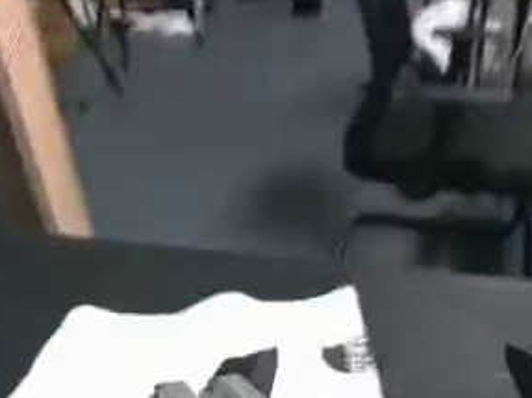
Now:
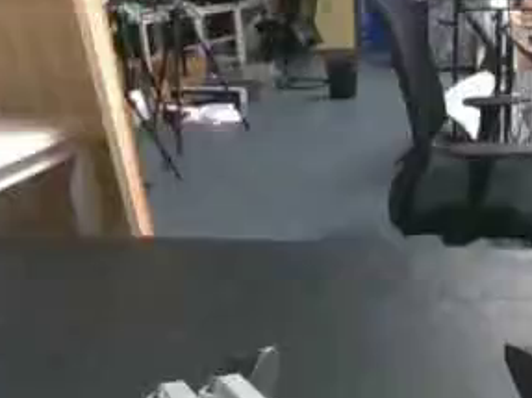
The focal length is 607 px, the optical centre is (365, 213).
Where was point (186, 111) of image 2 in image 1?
[132, 20]
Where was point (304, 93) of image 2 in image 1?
[265, 6]
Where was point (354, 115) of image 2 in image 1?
[317, 35]
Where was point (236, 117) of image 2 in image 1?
[189, 29]
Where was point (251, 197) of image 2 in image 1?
[199, 120]
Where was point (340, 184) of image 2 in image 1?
[297, 111]
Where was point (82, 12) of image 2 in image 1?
out of view
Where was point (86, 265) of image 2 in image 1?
out of view
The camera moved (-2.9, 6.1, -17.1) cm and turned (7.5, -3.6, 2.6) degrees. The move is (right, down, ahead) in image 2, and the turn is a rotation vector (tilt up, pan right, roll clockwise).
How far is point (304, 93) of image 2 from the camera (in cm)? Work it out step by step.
Match in image 1: (265, 6)
Lens distortion: small
With the camera's turn undone = (265, 6) rotated by (-7.5, 3.6, -2.6) degrees = (299, 96)
Parallax in x = 299 - 304 = -5 px, too small to triangulate
Depth by eye ≈ 569.6 cm
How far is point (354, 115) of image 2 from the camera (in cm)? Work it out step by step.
Match in image 1: (317, 35)
Lens distortion: small
With the camera's turn undone = (317, 35) rotated by (-7.5, 3.6, -2.6) degrees = (350, 120)
Parallax in y = 120 - 115 = 5 px, too small to triangulate
Depth by eye ≈ 483.7 cm
